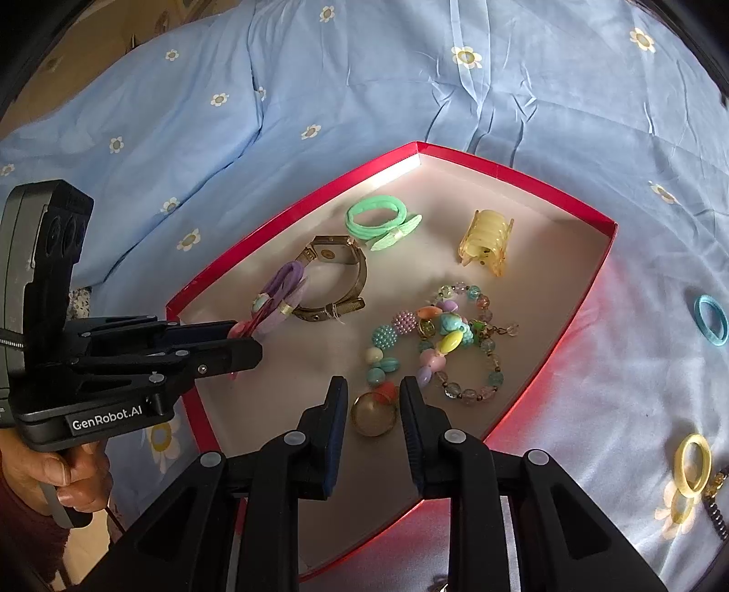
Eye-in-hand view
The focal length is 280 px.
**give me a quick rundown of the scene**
A shallow box with a red rim and pale inside sits on a light blue flowered cloth, holding small accessories such as beaded jewelry, a brown band, a mint green tie and a yellow clip. A black hand-held gripper with a person's hand on it reaches in from the left, and another pair of black gripper jaws shows at the bottom. A few more loops lie on the cloth to the right.

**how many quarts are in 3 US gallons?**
3 US gallons is 12 quarts.

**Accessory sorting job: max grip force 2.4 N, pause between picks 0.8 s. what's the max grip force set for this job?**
The max grip force is 2.4 N.

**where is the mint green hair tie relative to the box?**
It's inside the box, near the far side next to the brown band.

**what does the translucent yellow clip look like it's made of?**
Translucent plastic

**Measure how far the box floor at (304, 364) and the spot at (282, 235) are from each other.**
122 millimeters

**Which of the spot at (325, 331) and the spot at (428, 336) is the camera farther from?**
the spot at (325, 331)

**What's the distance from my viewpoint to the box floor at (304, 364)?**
156 millimeters

